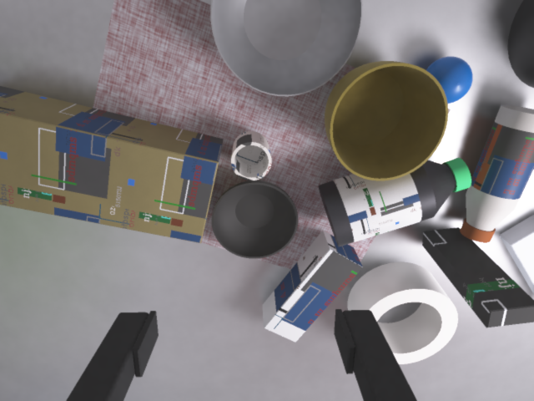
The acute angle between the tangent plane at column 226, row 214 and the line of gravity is 58 degrees.
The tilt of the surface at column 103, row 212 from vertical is 90 degrees.
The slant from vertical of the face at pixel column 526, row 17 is 0 degrees.
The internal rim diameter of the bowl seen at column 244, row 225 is 3.2 in.
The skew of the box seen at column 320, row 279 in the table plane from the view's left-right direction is 57 degrees.
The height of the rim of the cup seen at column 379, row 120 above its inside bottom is 2.4 in.
